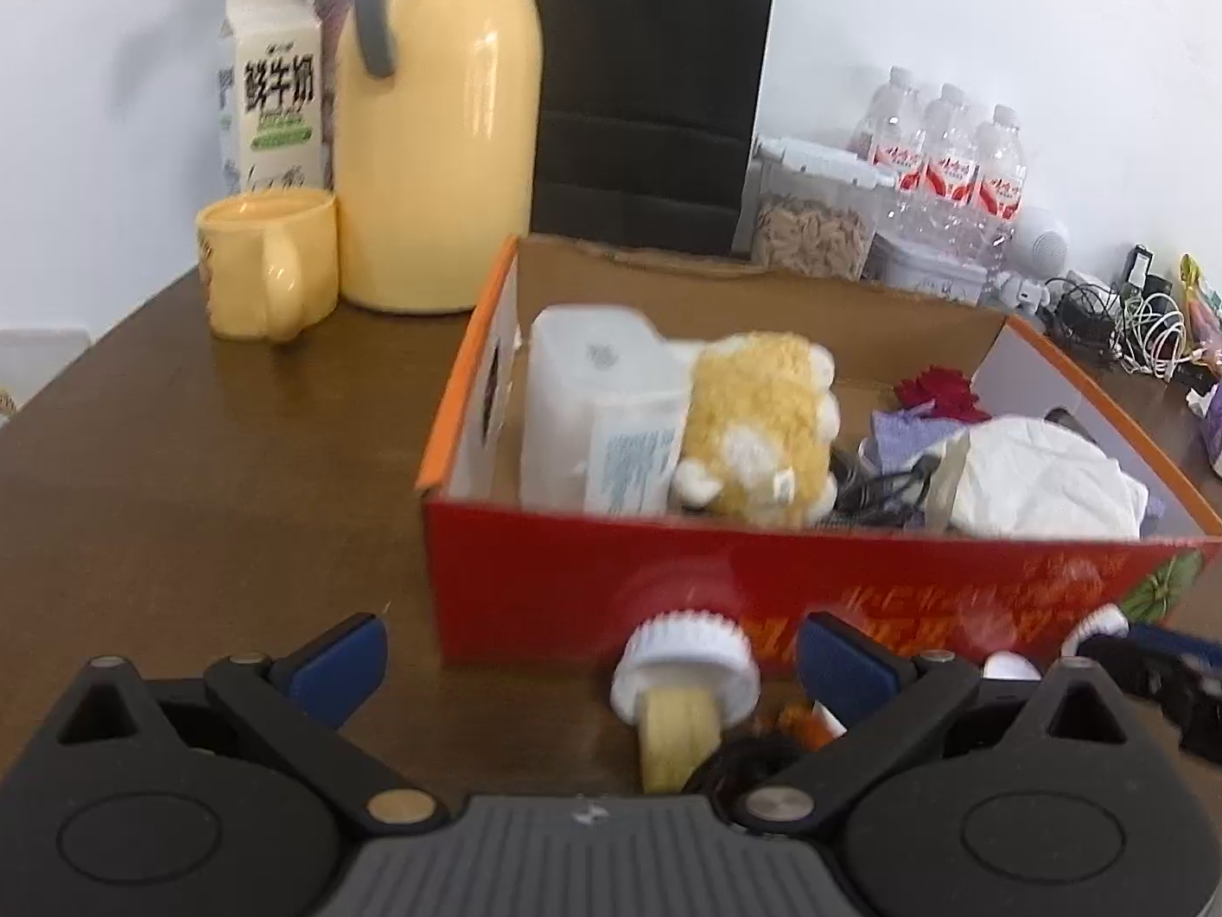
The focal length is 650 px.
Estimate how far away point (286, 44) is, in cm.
37.6
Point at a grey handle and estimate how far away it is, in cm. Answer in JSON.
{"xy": [378, 43], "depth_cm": 29.0}
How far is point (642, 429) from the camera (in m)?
0.190
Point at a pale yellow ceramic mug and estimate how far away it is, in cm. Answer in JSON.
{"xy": [268, 246], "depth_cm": 31.6}
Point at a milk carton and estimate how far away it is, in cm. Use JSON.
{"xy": [273, 62], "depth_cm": 37.7}
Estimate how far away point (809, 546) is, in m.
0.161
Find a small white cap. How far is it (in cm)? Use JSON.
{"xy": [681, 647], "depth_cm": 16.6}
